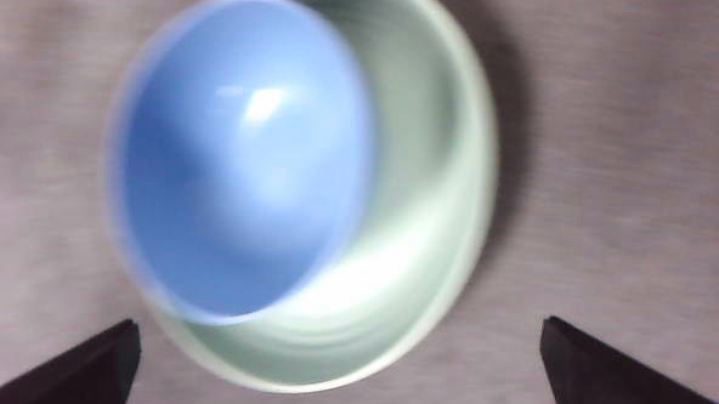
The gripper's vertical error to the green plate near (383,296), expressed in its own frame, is 6.1 centimetres down.
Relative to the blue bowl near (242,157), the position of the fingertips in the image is lower.
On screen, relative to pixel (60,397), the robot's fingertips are higher.
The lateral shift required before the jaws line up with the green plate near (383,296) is 2.0 centimetres to the right.
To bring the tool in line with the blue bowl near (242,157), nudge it left.
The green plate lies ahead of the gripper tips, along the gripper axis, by 11.9 centimetres.
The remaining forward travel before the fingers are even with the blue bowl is 18.0 centimetres.
